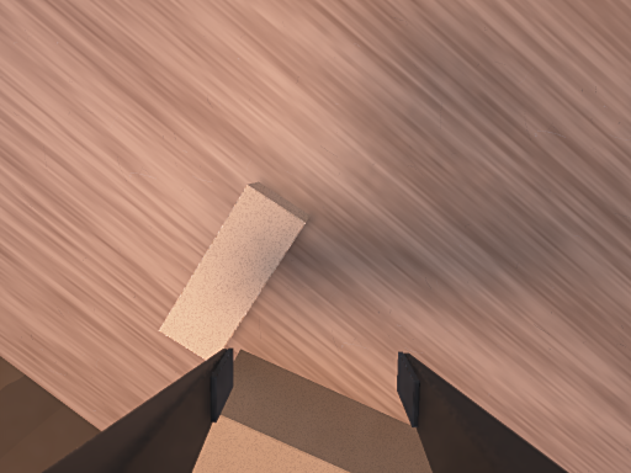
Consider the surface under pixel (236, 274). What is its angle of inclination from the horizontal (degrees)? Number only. 0
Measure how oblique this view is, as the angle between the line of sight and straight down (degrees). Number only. 11
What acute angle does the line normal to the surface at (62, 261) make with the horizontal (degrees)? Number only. 90
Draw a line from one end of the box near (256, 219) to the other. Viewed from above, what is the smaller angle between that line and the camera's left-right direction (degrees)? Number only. 57
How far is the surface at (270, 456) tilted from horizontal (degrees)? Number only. 0
